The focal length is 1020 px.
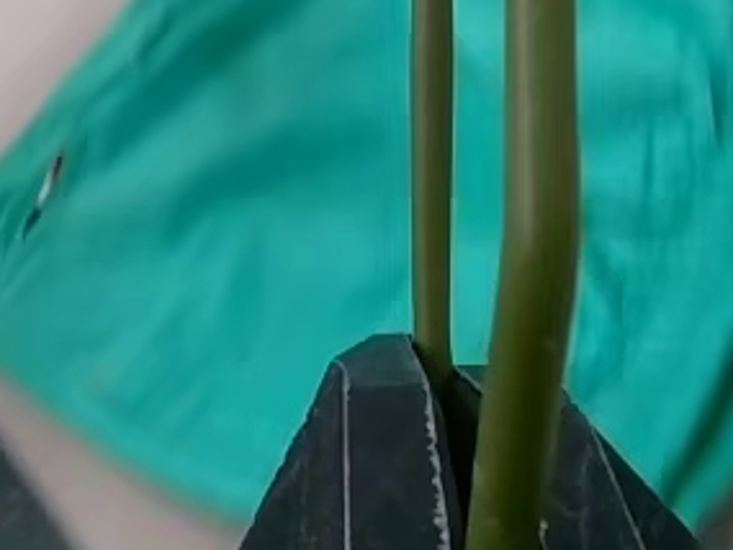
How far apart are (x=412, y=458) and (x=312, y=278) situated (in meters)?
0.216

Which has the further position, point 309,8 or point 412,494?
point 309,8

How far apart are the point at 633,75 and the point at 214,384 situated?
0.138 meters

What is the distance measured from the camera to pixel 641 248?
21.8cm

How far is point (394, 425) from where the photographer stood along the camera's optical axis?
0.240 feet

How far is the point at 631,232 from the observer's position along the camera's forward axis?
0.728 ft

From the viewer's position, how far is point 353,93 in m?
0.315

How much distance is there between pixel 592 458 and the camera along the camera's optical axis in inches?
2.82

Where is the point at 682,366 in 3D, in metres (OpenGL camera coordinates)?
(0.061, -0.018, -0.196)

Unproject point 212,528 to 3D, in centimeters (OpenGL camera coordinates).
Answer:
(-4.0, -6.7, -26.5)

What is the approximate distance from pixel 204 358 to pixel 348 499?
232 millimetres

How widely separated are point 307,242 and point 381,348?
0.210 meters

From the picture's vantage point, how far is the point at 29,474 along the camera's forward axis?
317 mm

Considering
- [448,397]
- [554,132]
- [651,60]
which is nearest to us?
[554,132]

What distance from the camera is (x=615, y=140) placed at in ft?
0.776

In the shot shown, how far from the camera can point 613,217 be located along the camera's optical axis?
0.227 meters

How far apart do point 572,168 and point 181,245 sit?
0.279 metres

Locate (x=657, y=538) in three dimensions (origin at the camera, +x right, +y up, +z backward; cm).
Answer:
(1.9, -1.7, -6.6)

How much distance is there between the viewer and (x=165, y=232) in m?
0.337

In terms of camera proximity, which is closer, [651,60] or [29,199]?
[651,60]

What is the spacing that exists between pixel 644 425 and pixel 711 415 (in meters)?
0.013

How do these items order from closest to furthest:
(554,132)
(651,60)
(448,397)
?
(554,132) → (448,397) → (651,60)

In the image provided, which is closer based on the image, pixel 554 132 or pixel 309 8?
pixel 554 132
